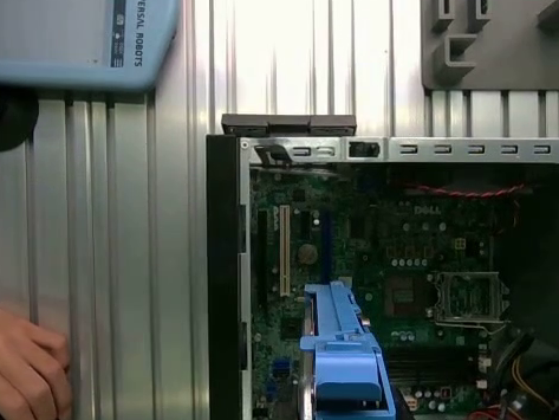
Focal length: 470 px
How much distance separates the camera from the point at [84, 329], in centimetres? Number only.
48.1
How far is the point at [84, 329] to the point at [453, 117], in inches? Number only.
16.9
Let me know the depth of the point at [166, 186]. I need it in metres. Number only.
0.475
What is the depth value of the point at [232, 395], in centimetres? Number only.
29.7
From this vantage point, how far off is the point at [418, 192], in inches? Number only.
17.8
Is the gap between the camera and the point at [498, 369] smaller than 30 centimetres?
no
